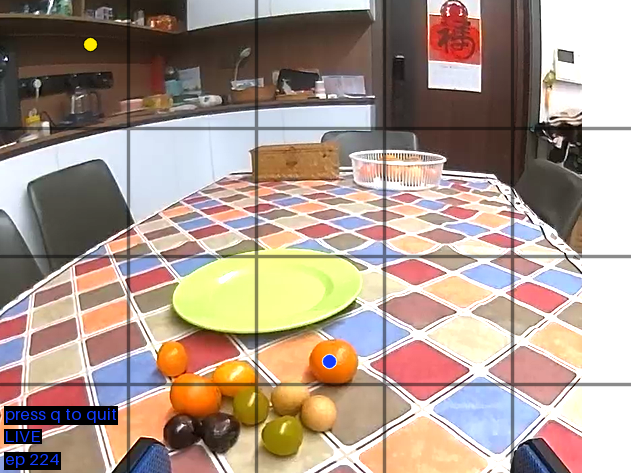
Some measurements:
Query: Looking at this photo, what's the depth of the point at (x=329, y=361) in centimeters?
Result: 31.5 cm
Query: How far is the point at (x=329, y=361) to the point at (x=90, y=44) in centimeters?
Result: 215.1 cm
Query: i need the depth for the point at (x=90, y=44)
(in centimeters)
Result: 181.0 cm
